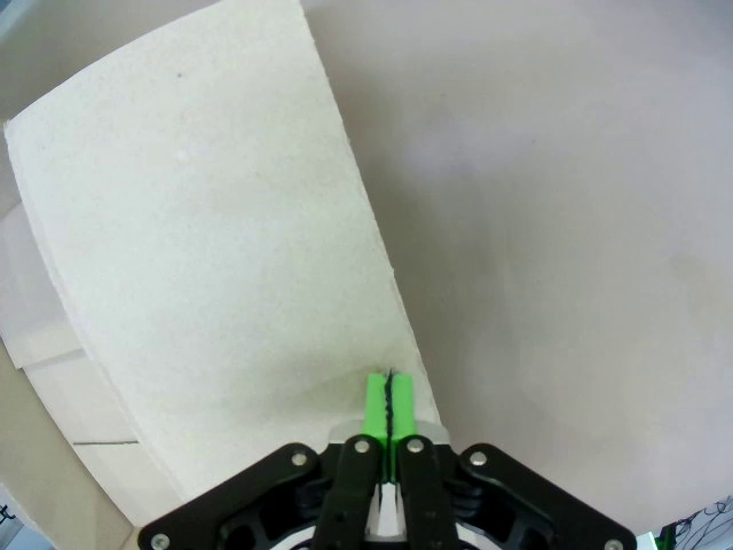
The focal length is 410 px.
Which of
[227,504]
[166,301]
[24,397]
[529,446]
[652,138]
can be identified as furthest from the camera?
[24,397]

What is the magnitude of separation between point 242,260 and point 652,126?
0.212 m

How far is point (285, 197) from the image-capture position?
0.419 ft

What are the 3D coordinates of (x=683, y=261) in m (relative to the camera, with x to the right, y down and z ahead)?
(0.187, -0.013, 0.192)

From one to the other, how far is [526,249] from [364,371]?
0.112 metres

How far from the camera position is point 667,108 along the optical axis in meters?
0.164

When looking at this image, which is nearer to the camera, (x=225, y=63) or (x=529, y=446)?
(x=225, y=63)

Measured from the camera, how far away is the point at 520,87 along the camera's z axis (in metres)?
0.175

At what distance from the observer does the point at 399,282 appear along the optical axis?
0.715 feet

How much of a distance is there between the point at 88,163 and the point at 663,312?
11.77 inches

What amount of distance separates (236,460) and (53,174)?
136 millimetres

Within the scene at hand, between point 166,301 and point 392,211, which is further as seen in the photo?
point 392,211

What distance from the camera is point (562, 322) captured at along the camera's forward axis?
215mm

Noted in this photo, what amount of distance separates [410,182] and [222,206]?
103 millimetres

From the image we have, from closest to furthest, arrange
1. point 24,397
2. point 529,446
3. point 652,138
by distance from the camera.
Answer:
point 652,138 → point 529,446 → point 24,397

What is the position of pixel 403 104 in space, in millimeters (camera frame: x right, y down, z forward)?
(18, -87, 185)

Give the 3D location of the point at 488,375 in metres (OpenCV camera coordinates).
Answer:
(0.072, 0.054, 0.232)

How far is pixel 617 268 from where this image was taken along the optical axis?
0.655ft

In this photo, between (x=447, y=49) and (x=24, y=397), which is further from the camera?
(x=24, y=397)

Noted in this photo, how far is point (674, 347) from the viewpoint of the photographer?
211mm

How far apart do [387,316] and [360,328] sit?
0.034 feet

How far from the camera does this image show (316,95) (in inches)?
4.69

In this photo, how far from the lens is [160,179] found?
0.122 metres
